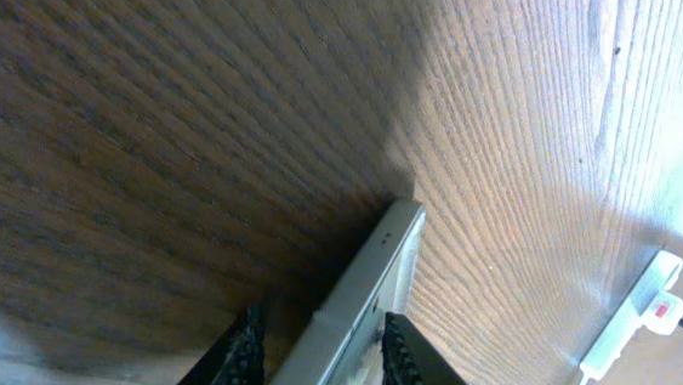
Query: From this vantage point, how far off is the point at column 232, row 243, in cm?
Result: It's about 8.4 cm away.
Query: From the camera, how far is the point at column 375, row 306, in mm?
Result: Estimated at 90 mm.
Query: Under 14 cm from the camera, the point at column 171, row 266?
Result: Yes
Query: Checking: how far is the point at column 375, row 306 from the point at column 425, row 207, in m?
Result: Straight line: 0.047 m.
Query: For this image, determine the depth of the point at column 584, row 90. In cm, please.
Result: I'd say 17.0 cm.
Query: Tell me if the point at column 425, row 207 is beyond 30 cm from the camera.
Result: No
